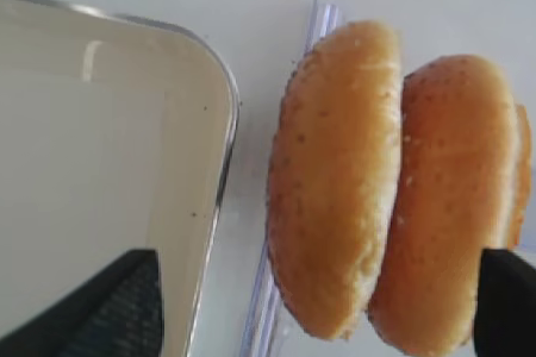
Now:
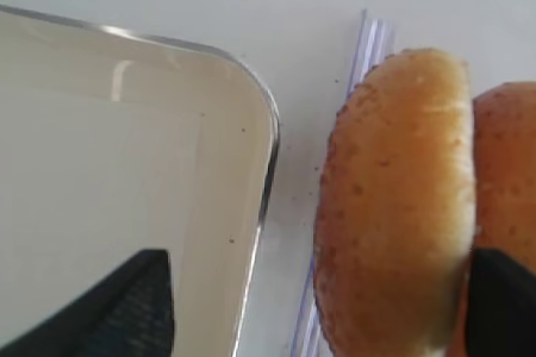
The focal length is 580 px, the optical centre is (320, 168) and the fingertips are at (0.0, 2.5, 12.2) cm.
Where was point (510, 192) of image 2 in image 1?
[437, 145]
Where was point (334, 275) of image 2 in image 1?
[280, 218]
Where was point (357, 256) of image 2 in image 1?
[300, 197]
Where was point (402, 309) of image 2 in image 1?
[337, 240]
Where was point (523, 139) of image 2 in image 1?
[449, 100]
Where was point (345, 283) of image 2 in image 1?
[290, 224]
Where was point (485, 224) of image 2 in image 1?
[416, 174]
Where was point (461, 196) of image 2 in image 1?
[388, 140]
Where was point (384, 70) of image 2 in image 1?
[328, 38]
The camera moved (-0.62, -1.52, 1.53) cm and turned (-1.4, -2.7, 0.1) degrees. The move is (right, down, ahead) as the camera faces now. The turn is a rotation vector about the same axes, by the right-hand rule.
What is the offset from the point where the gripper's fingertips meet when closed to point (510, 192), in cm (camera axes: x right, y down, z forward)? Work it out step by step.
Same point in image 1: (437, 145)
Lens distortion: small
With the camera's turn undone = (437, 145) rotated by (1.4, 2.7, -0.1) degrees = (466, 130)
Parallax in y = 130 - 192 = -62 px
Pixels from centre = 130 - 168 = -38 px
Depth = (focal length · move down - pixels from centre · move ahead) / parallax = (580 · (-1.52) - (-38) · 1.53) / (-62) = (-881.6 - (-58.14)) / (-62) = -823.46 / (-62) = 13.3 cm
Right of the camera = (x - centre x) · depth / focal length = (510 - 320) · 13.3 / 580 = 4.4 cm
Down from the camera = (y - centre y) · depth / focal length = (192 - 168) · 13.3 / 580 = 0.6 cm
Offset = (right, down, depth) - fingertips = (4.4, 0.6, 13.3) - (0.0, 2.5, 12.2) = (4.4, -1.9, 1.1) cm
Between the fingers? no
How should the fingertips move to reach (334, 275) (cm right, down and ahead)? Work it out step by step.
Same point in image 1: (280, 218)
Lens distortion: small
With the camera's turn undone = (280, 218) rotated by (1.4, 2.7, -0.1) degrees = (308, 204)
Parallax in y = 204 - 275 = -71 px
Pixels from centre = 204 - 168 = 36 px
Depth = (focal length · move down - pixels from centre · move ahead) / parallax = (580 · (-1.52) - 36 · 1.53) / (-71) = (-881.6 - 55.08) / (-71) = -936.68 / (-71) = 13.2 cm
Right of the camera = (x - centre x) · depth / focal length = (334 - 320) · 13.2 / 580 = 0.3 cm
Down from the camera = (y - centre y) · depth / focal length = (275 - 168) · 13.2 / 580 = 2.4 cm
Offset = (right, down, depth) - fingertips = (0.3, 2.4, 13.2) - (0.0, 2.5, 12.2) = (0.3, -0.1, 1.0) cm
Between the fingers? maybe
